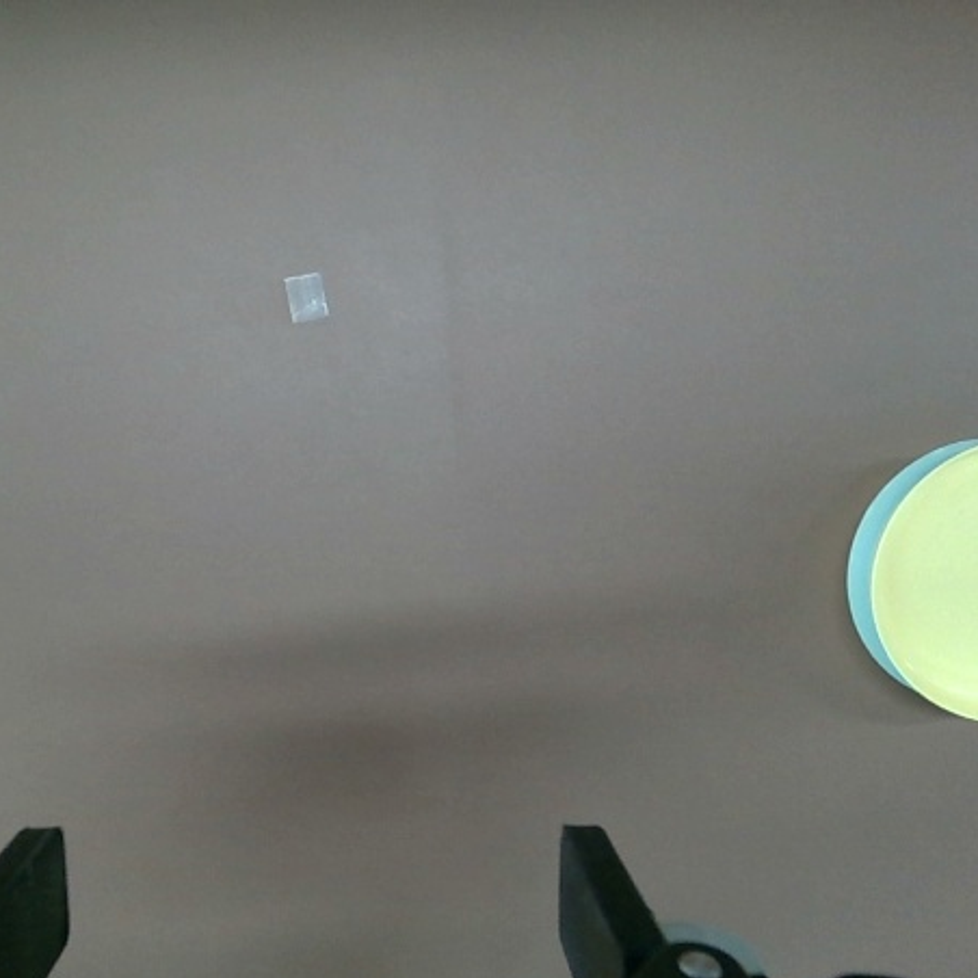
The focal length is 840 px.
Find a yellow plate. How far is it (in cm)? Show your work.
Pixel: (974, 580)
Opposite edges: (961, 453), (961, 715)
Span in pixels = 715 - 453 = 262 px
Real span ≈ 17.3 cm
Depth = focal length * real span / span in pixels = 840 * 17.3 / 262 = 55.5 cm
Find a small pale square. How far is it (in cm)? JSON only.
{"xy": [304, 299], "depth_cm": 54.9}
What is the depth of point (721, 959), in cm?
10.5
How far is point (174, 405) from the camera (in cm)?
56.1
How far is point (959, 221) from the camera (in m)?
0.531
